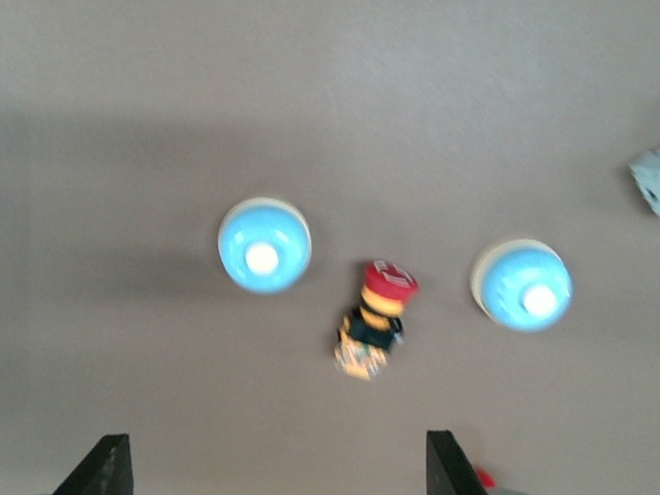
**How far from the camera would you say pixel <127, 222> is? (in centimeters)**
34.5 cm.

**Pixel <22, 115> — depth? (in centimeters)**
32.2 cm.

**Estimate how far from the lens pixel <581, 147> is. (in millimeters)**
347 mm.

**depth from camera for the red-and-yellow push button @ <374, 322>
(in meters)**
0.347 m.

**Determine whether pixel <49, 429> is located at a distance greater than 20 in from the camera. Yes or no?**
No.

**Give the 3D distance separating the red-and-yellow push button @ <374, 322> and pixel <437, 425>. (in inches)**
4.7 in.

